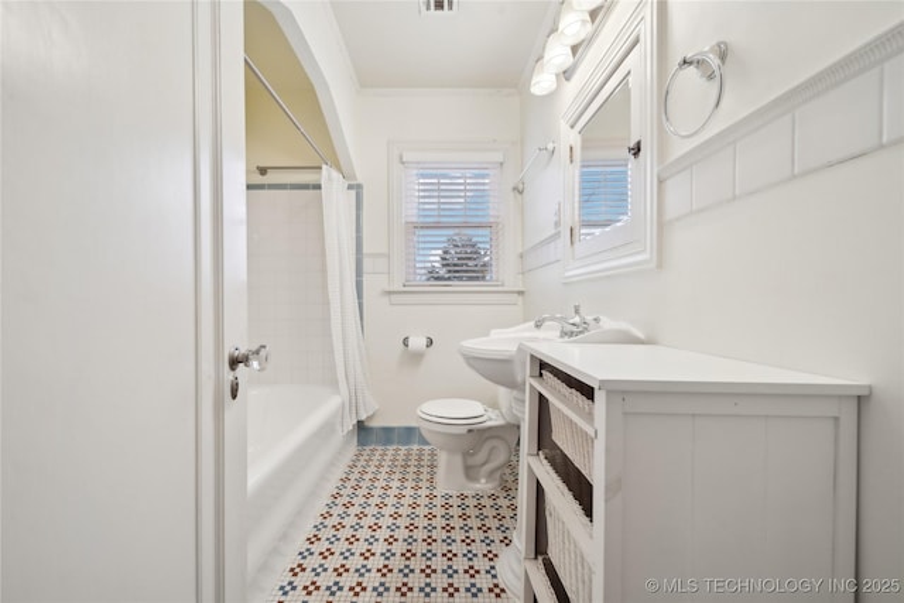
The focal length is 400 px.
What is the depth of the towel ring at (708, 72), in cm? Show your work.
Opposite edges: (699, 50), (689, 138)
Actual size ≈ 20.1 cm
Size in pixels = √((699 - 689)² + (138 - 50)²) = 89 px
Distance from the camera = focal length · actual size / size in pixels = 400 · 20.1 / 89 = 90.3 cm
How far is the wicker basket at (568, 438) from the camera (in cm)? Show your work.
Opposite edges: (551, 403), (591, 482)
Actual size ≈ 18.3 cm
Size in pixels = √((591 - 551)² + (482 - 403)²) = 89 px
Distance from the camera = focal length · actual size / size in pixels = 400 · 18.3 / 89 = 82.2 cm
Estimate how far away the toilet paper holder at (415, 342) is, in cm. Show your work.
Opposite edges: (401, 342), (433, 342)
Actual size ≈ 20.8 cm
Size in pixels = 433 - 401 = 32 px
Distance from the camera = focal length · actual size / size in pixels = 400 · 20.8 / 32 = 260.0 cm
